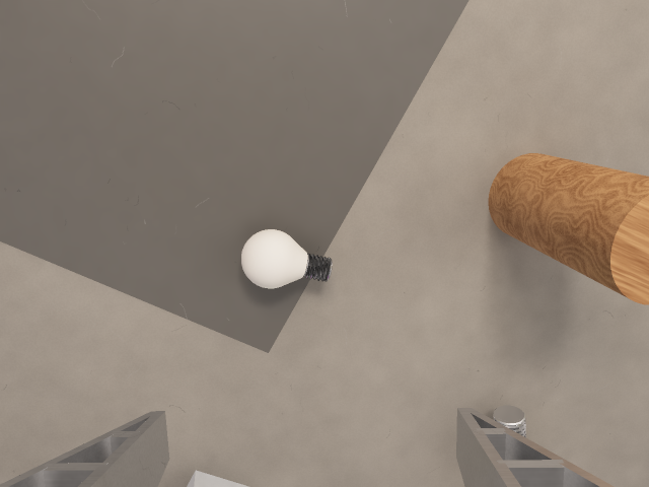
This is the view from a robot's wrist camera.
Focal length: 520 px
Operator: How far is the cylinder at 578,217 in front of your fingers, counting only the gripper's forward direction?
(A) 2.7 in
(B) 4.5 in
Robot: (A)
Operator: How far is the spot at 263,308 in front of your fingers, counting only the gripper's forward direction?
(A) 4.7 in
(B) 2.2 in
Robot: (A)
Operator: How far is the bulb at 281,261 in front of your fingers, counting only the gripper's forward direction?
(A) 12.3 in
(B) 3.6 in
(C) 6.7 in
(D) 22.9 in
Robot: (B)
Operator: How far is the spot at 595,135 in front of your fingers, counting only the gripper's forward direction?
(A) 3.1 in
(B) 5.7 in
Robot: (B)
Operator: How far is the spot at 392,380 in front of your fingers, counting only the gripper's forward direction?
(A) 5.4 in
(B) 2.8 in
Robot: (A)
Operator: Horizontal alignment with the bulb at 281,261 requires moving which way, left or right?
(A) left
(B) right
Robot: (A)
